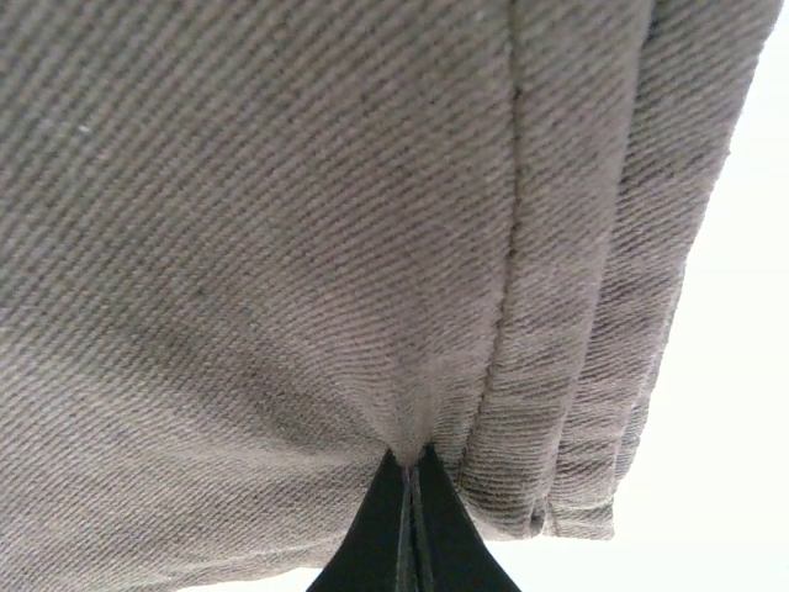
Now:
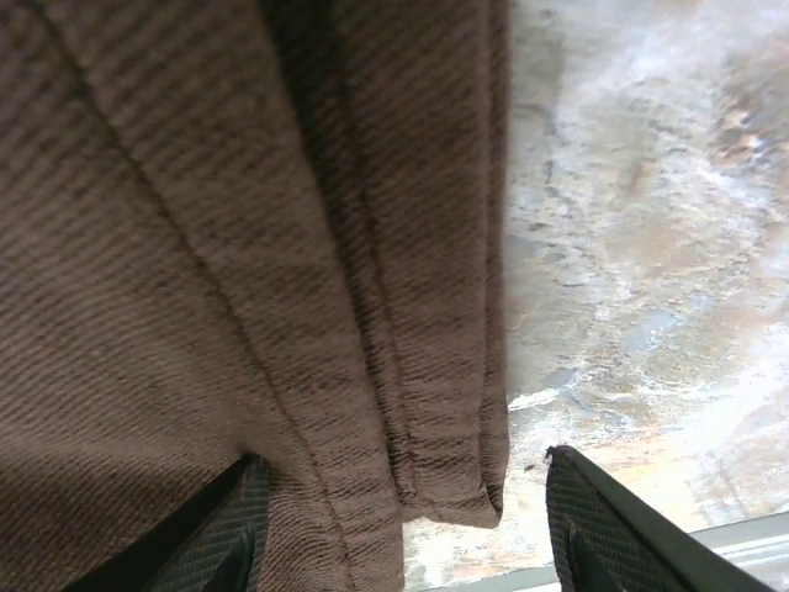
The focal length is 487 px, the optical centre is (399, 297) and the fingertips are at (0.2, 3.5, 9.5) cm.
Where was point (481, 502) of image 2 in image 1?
[606, 512]
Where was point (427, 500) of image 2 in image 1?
[552, 512]
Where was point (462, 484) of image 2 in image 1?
[600, 489]
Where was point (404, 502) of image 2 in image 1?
[533, 516]
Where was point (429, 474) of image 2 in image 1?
[570, 479]
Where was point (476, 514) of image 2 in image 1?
[598, 526]
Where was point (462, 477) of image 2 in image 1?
[602, 482]
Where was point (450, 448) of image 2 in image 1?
[595, 451]
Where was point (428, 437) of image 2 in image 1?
[576, 440]
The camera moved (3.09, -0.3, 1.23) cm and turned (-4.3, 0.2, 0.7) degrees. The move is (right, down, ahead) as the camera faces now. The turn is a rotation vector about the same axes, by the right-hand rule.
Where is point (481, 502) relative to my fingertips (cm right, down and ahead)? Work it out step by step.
Same point in image 1: (606, 512)
Lens distortion: small
Corrected for the turn = (606, 512) rotated by (4.3, -0.2, -0.7) degrees = (600, 467)
Parallax in x = 600 - 481 = 119 px
Pixels from centre = 600 - 399 = 201 px
Depth = (focal length * move right - pixels from centre * move ahead) / parallax = (487 * 3.09 - 201 * 1.23) / 119 = (1504.83 - 247.23) / 119 = 1257.6 / 119 = 10.6 cm
Right of the camera = (x - centre x) * depth / focal length = (481 - 399) * 10.6 / 487 = 1.8 cm
Down from the camera = (y - centre y) * depth / focal length = (502 - 297) * 10.6 / 487 = 4.5 cm
From the fingertips = (right, down, depth) - fingertips = (1.8, 4.5, 10.6) - (0.2, 3.5, 9.5) = (1.6, 1.0, 1.1) cm
Would closing now pinch that exact spot? maybe
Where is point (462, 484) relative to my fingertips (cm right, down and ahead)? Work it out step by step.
Same point in image 1: (600, 489)
Lens distortion: small
Corrected for the turn = (600, 489) rotated by (4.3, -0.2, -0.7) degrees = (595, 445)
Parallax in x = 595 - 462 = 133 px
Pixels from centre = 595 - 399 = 196 px
Depth = (focal length * move right - pixels from centre * move ahead) / parallax = (487 * 3.09 - 196 * 1.23) / 133 = (1504.83 - 241.08) / 133 = 1263.75 / 133 = 9.5 cm
Right of the camera = (x - centre x) * depth / focal length = (462 - 399) * 9.5 / 487 = 1.2 cm
Down from the camera = (y - centre y) * depth / focal length = (484 - 297) * 9.5 / 487 = 3.6 cm
From the fingertips = (right, down, depth) - fingertips = (1.2, 3.6, 9.5) - (0.2, 3.5, 9.5) = (1.0, 0.1, 0.0) cm
Would closing now pinch that exact spot? yes
